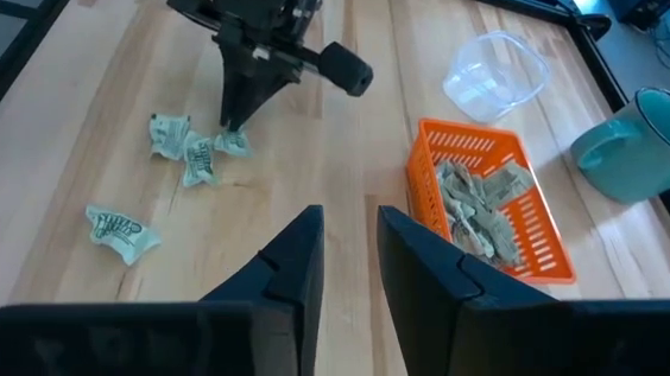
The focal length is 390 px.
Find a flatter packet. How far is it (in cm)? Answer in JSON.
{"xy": [119, 233], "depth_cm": 27.1}
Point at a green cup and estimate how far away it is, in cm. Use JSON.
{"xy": [639, 152], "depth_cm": 40.5}
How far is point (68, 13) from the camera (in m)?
0.384
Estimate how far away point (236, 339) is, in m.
0.036
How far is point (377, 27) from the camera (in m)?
0.521
